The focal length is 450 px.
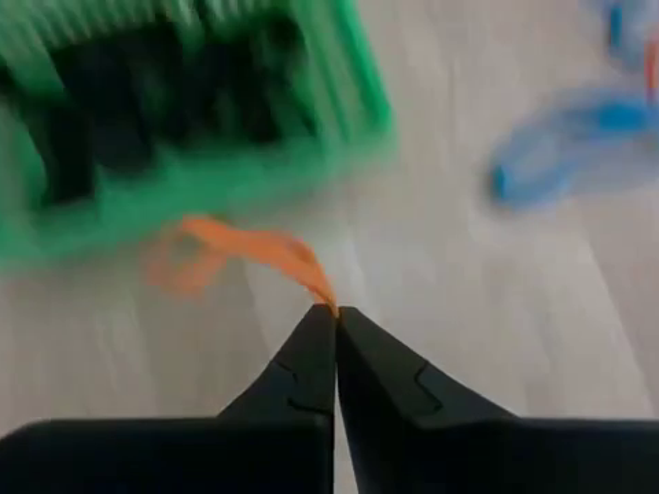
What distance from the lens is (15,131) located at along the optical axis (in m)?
0.174

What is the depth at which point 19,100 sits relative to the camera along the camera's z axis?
164 millimetres

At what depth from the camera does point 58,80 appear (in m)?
0.165

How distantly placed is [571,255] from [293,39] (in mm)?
141

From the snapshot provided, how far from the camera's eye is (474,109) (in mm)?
198

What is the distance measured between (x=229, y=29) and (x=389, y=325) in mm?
131

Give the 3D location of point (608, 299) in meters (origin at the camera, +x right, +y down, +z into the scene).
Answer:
(0.112, 0.021, 0.187)

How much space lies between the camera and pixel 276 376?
6.9 cm

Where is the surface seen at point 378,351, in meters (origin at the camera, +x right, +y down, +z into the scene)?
(0.009, 0.019, 0.081)

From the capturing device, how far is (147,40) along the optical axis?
167 mm

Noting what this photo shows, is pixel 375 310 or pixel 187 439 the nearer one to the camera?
pixel 187 439

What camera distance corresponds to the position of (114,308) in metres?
0.174

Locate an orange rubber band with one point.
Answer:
(238, 249)

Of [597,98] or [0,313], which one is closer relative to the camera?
[0,313]

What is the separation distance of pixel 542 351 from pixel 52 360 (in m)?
0.196

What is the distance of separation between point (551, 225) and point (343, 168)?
89 mm

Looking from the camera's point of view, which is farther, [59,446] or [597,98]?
[597,98]

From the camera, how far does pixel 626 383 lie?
0.182m
